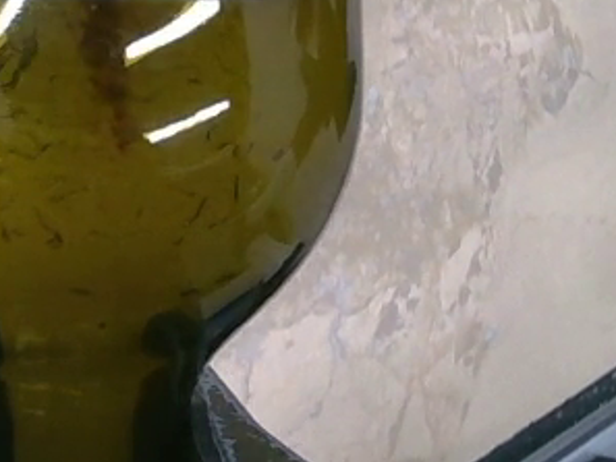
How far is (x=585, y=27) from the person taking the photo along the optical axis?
0.593 meters

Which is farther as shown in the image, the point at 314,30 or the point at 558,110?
the point at 558,110

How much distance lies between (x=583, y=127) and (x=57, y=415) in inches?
20.95

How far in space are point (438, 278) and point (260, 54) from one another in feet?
1.386

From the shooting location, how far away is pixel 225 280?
0.319 feet

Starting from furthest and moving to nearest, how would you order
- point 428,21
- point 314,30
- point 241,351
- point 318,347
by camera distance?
point 428,21 → point 318,347 → point 241,351 → point 314,30

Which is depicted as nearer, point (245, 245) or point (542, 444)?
point (245, 245)

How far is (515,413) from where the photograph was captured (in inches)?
21.30

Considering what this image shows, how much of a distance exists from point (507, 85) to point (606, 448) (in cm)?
22.9

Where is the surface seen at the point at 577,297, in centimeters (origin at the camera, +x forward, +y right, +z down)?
(58.0, 15.7, 4.0)

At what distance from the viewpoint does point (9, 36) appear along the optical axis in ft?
0.256

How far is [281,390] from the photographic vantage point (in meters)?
0.435

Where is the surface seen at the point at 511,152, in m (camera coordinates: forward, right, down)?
(0.545, 0.112, -0.045)

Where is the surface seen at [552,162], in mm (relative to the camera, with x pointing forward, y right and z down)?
(568, 140, -41)

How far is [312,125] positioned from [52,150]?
0.030 meters

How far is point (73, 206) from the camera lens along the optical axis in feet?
0.279

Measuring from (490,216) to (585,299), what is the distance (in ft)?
0.320

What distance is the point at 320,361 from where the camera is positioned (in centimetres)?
45.1

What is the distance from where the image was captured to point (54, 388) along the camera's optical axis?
0.098m

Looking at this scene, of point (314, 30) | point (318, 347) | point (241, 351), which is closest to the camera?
point (314, 30)

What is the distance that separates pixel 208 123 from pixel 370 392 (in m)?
0.397

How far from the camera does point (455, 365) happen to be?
51.1cm

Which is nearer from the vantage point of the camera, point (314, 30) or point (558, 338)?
point (314, 30)
